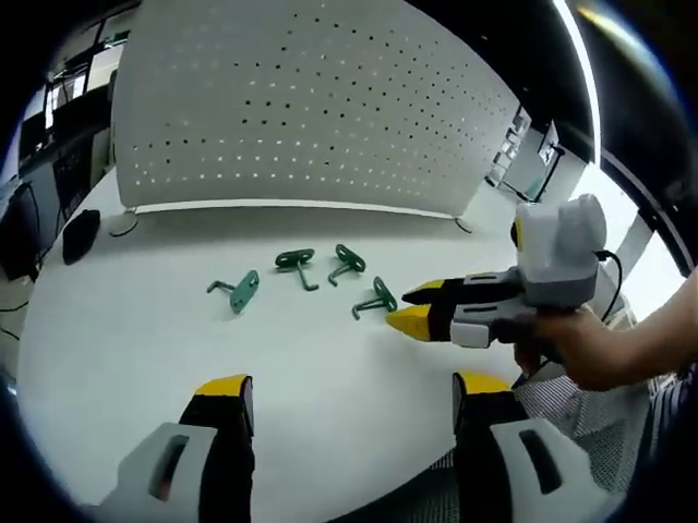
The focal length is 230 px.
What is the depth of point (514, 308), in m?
0.14
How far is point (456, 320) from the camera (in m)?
0.16
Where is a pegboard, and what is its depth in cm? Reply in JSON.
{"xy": [328, 100], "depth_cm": 24.5}
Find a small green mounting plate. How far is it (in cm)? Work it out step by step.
Location: (345, 255)
Edge pixels: (336, 247), (364, 270)
Apparent size = √((364 − 336)² + (270 − 247)²) = 36 px
Physical size ≈ 4.3 cm
Depth = focal length × physical size / apparent size = 230 × 4.3 / 36 = 27.5 cm
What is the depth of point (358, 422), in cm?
15.1
